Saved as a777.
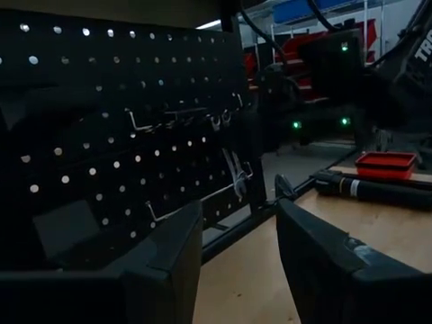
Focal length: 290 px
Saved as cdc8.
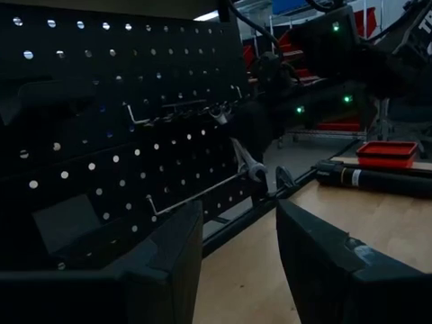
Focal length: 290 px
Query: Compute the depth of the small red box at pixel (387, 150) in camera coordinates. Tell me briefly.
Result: Its depth is about 689 mm.
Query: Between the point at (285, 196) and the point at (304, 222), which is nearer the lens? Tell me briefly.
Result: The point at (304, 222) sits closer.
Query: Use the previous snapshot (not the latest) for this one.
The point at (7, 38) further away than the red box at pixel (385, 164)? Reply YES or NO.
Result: NO
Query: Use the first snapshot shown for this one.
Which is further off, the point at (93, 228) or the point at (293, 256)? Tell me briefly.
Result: The point at (93, 228) is further away.
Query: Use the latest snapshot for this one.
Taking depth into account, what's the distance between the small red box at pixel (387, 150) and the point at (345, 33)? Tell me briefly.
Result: Roughly 448 mm in a straight line.
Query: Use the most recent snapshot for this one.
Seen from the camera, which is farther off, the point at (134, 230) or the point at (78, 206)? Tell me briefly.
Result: I think the point at (134, 230).
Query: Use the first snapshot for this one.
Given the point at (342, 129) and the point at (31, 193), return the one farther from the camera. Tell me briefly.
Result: The point at (342, 129) is the more distant one.
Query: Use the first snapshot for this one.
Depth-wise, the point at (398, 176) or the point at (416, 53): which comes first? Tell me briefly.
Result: The point at (416, 53) sits closer.
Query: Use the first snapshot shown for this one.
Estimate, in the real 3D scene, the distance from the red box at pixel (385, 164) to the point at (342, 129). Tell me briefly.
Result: Best guess: 418 mm.
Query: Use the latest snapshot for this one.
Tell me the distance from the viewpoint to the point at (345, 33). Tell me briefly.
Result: The depth is 343 mm.
